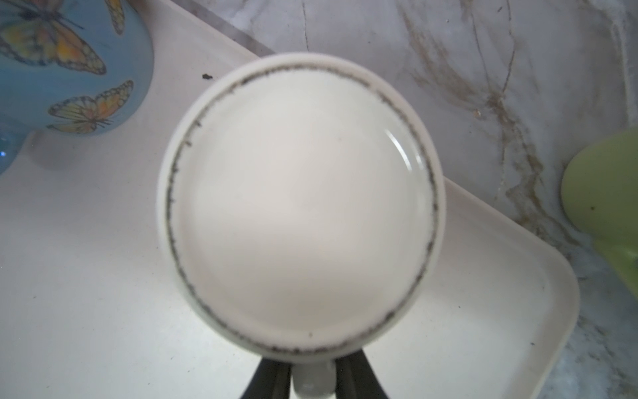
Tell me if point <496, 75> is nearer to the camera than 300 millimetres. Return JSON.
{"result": true}
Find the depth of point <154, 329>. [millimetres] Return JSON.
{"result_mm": 135}
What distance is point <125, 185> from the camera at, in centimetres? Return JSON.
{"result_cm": 13.3}
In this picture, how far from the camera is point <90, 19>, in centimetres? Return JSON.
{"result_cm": 9.3}
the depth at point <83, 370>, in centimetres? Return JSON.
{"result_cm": 13.4}
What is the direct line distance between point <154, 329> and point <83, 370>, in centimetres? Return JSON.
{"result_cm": 4.7}
